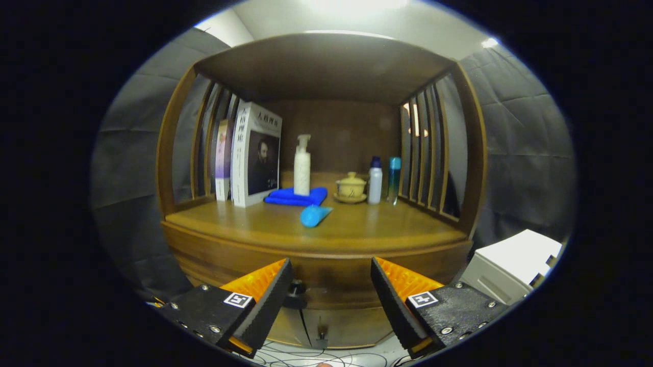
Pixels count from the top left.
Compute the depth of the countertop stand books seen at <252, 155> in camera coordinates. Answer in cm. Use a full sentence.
The countertop stand books seen at <252, 155> appears at a camera distance of 34 centimetres.

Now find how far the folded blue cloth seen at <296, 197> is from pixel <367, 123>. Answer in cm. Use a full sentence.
The real-world distance between pixel <367, 123> and the folded blue cloth seen at <296, 197> is approximately 35 centimetres.

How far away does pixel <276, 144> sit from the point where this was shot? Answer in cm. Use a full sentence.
Pixel <276, 144> is at a depth of 44 centimetres.

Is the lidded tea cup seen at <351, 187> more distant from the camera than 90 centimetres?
no

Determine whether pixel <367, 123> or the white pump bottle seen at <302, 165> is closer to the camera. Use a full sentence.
Checking pixel <367, 123> against the white pump bottle seen at <302, 165>, the one with less depth is the white pump bottle seen at <302, 165>.

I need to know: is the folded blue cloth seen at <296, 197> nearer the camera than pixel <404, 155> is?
yes

